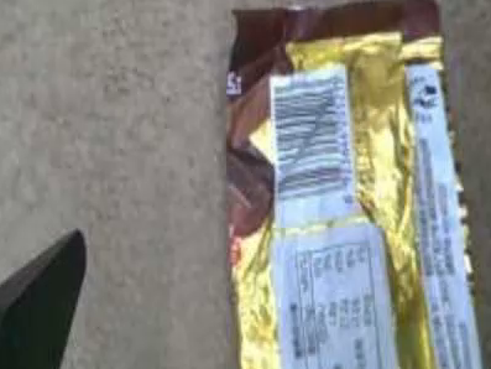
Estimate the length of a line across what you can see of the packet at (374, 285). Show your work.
Physical size ~ 6.7 cm
Edges: (235, 296), (469, 279)
Size in pixels = sqrt((469 - 235)**2 + (296 - 279)**2) = 235 px
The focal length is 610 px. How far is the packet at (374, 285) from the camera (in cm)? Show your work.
Distance = focal length * physical size / size in pixels = 610 * 6.7 / 235 = 17.4 cm
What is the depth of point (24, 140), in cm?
18.2
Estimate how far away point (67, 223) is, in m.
0.177
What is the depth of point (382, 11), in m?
0.193
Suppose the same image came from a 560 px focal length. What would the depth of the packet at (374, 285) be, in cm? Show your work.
Distance = focal length * physical size / size in pixels = 560 * 6.7 / 235 = 16.0 cm
